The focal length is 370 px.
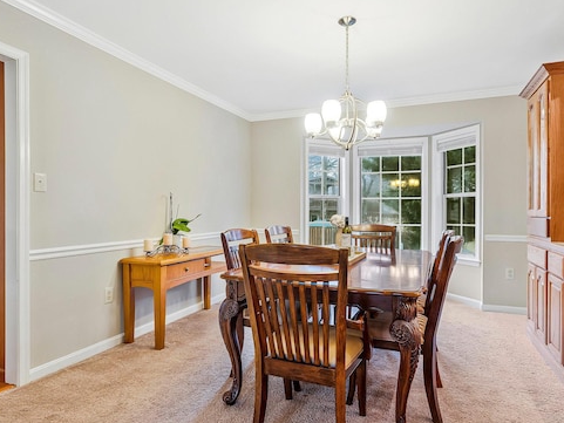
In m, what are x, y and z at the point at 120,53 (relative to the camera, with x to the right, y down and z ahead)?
(-1.33, -1.30, 3.10)

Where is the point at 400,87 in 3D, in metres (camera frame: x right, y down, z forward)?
(1.28, -1.34, 4.07)

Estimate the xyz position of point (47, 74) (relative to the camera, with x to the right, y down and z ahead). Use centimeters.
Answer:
(-157, -92, 253)

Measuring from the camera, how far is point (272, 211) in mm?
5169

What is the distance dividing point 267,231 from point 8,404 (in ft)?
6.32

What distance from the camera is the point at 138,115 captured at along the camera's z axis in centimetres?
333

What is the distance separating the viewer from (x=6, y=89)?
2394 millimetres

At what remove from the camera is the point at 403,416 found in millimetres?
1737

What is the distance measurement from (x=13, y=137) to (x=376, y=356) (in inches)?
115

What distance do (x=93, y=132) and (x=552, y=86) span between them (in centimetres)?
346

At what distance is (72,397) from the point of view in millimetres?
2192

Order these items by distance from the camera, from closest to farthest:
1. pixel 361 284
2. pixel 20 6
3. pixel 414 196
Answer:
pixel 361 284
pixel 20 6
pixel 414 196

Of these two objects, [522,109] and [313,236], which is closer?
[522,109]

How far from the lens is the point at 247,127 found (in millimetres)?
5218

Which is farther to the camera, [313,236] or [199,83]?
[313,236]

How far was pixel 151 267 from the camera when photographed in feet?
9.83

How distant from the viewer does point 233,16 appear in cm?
262

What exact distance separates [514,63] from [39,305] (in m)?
4.29

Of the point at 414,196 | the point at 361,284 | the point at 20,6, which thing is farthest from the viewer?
the point at 414,196

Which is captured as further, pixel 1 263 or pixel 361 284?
pixel 1 263

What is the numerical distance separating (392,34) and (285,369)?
2520mm

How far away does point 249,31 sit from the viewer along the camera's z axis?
284 centimetres

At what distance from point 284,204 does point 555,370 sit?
11.1 ft
